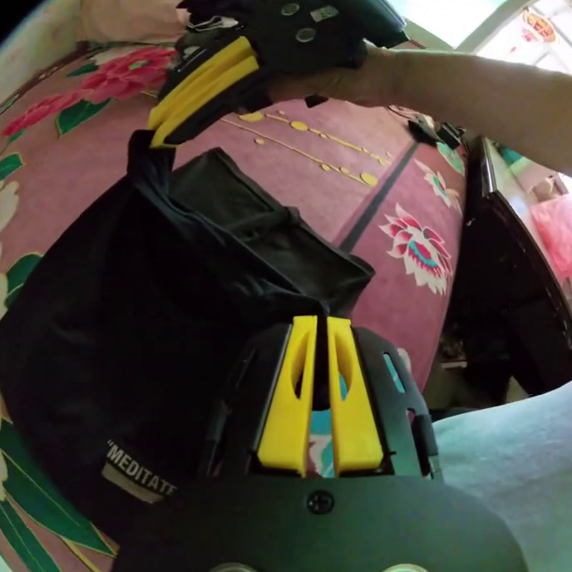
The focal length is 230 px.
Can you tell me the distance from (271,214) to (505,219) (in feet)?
1.760

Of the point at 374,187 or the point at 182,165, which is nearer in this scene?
the point at 182,165

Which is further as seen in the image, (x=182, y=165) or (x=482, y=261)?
(x=482, y=261)

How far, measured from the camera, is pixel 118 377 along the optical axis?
0.181m

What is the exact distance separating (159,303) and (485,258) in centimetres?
75.8

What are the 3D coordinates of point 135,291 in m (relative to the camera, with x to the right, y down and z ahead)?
(-0.147, 0.001, 0.206)

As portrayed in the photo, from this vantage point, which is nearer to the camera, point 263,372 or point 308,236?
point 263,372

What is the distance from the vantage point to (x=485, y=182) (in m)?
0.420

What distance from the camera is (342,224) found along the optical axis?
0.317m

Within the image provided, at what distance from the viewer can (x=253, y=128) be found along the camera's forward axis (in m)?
0.365

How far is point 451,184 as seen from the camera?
491 millimetres

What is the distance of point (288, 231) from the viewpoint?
0.894 ft

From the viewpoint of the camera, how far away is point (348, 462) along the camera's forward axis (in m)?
0.052

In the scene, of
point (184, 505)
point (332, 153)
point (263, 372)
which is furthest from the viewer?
point (332, 153)

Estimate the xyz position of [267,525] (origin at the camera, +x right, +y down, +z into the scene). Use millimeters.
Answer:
(-7, 52, 35)

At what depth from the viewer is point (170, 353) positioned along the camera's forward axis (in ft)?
0.656

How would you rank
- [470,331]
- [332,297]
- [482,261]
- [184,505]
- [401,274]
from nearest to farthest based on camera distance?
[184,505], [332,297], [401,274], [482,261], [470,331]

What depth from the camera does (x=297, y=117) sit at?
1.339ft

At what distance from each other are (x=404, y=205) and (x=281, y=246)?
262mm

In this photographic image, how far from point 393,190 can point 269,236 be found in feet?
0.885

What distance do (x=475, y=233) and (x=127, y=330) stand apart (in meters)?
0.743

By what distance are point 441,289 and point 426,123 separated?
0.589 metres

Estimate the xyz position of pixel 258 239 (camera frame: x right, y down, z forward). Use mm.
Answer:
(-31, -52, 260)
